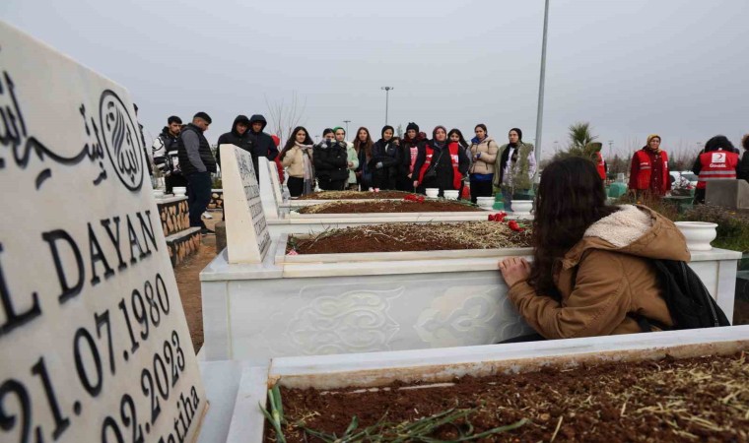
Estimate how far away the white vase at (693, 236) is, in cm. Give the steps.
Opposite edges: (675, 224), (717, 224)
Physical size ≈ 24.3 cm
Size in the image = 717 − 675 = 42 px
Focal length ≈ 480 px
Depth = focal length × physical size / size in the image = 480 × 24.3 / 42 = 277.7 cm
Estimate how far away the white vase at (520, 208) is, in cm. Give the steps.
Opposite edges: (510, 207), (533, 207)
Physical size ≈ 21.3 cm
Size in the image = 533 − 510 = 23 px
Depth = focal length × physical size / size in the image = 480 × 21.3 / 23 = 444.5 cm
